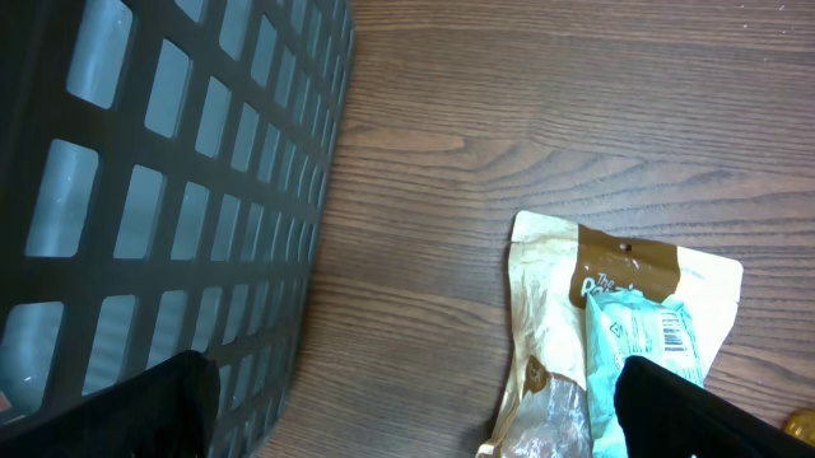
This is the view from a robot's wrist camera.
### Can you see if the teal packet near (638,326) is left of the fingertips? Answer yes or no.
No

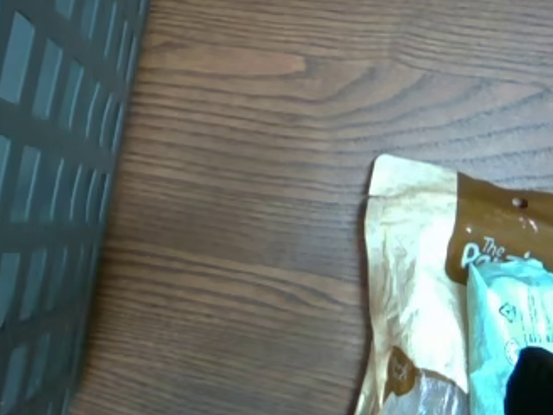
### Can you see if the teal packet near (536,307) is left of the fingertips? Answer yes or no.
No

